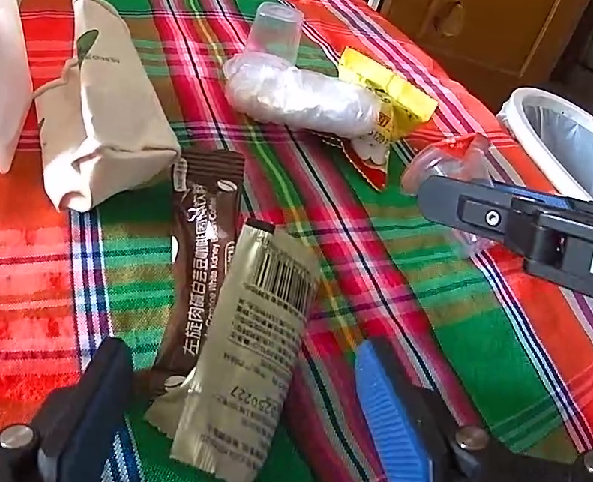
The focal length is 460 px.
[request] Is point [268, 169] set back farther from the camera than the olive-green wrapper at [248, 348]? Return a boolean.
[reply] True
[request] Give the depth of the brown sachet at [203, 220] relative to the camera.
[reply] 0.136 m, roughly.
